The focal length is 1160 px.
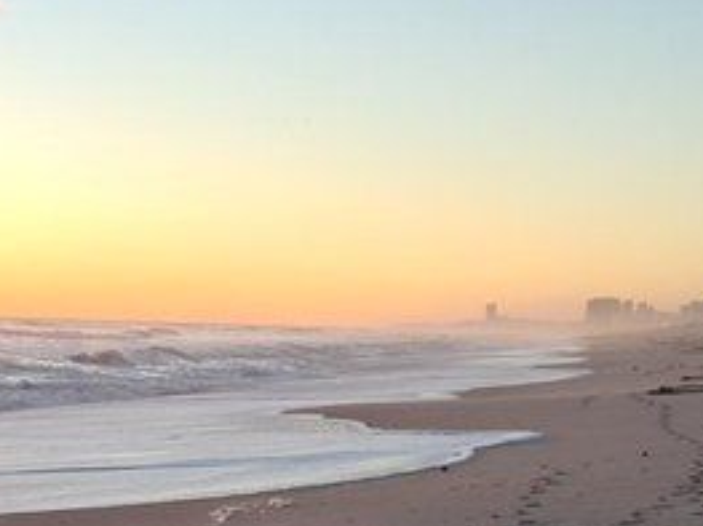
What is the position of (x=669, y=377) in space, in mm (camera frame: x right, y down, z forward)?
(10036, 3776, 37972)

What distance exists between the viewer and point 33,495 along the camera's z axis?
13749 millimetres

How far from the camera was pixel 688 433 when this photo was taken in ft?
64.4

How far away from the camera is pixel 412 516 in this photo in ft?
38.5

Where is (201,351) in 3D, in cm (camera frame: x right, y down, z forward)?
(-853, 503, 6476)

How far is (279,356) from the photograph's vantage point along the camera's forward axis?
6080 centimetres

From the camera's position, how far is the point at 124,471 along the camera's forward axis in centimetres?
1615

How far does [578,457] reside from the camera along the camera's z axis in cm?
1659

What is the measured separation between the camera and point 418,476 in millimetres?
15028

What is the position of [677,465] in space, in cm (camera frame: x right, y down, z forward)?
(418, 266, 1527)

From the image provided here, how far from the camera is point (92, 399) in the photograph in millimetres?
33322

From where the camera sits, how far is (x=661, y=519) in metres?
11.1
